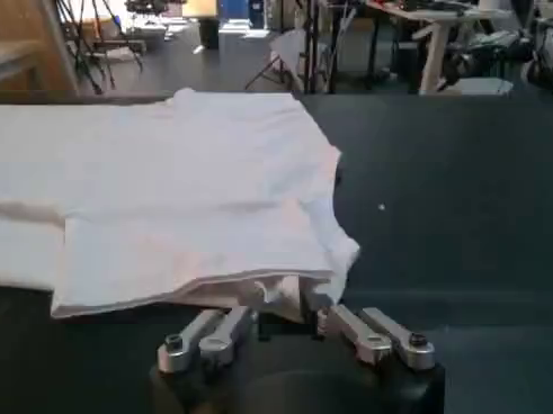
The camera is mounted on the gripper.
camera to the spot at (105,52) distance pls
(in millimeters) 4216 mm
Where along the depth axis is the shirt located at (140,186), counting from the camera (millimeters)? 359 mm
Between the spot at (244,66) and the spot at (127,215), what's closest to the camera? the spot at (127,215)
Where along the depth axis is the spot at (251,55), counting from the camera (millimeters)? 4519 mm
The spot at (24,140) — depth (millimeters)? 463 mm
The spot at (526,55) and the spot at (252,259): which of them is farther from the lens? the spot at (526,55)
